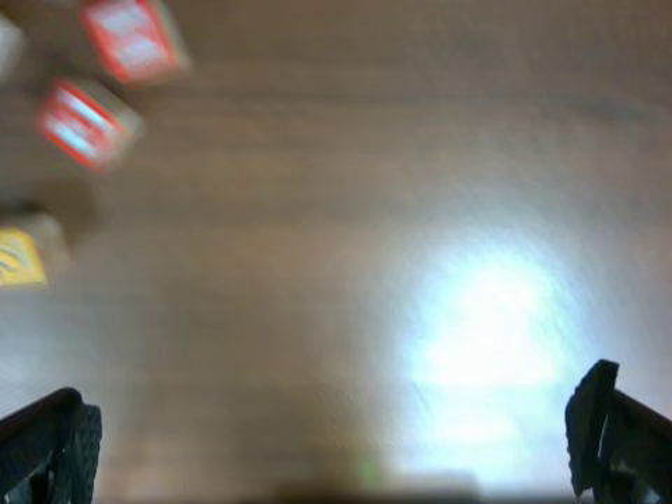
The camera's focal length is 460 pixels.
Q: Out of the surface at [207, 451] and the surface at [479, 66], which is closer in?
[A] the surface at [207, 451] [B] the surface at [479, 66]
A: B
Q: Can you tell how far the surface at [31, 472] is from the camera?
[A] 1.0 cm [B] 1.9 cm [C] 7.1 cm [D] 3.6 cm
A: C
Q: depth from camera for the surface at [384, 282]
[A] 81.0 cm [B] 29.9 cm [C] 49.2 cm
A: B
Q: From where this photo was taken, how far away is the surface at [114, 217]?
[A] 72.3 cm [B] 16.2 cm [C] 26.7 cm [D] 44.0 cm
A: C
